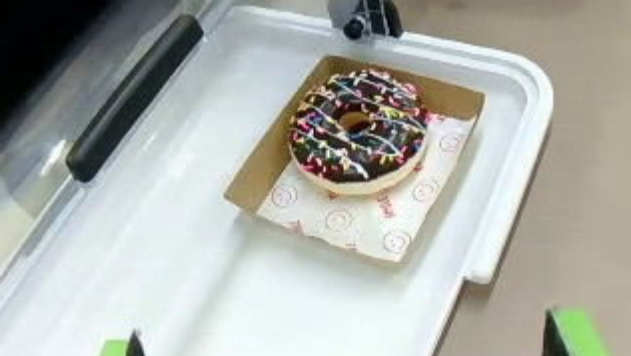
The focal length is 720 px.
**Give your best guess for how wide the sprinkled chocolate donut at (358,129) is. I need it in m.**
0.092

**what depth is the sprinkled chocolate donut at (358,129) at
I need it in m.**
0.479

